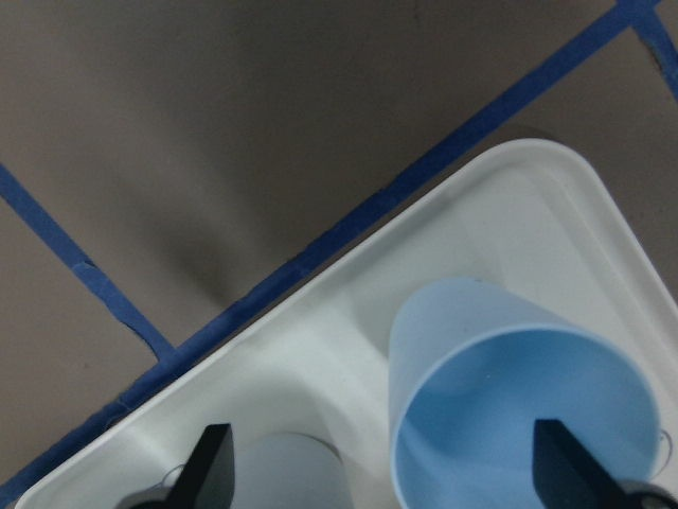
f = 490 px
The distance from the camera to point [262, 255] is 20.3 centimeters.
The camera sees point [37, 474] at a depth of 22.1 centimeters.
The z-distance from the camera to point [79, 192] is 19.4 centimeters.
